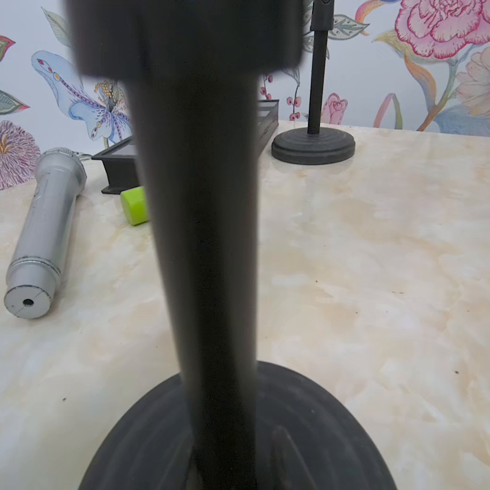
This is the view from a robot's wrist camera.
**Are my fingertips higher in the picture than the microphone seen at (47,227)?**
no

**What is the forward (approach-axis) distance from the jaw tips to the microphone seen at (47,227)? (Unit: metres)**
0.171 metres

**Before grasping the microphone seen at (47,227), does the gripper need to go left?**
yes

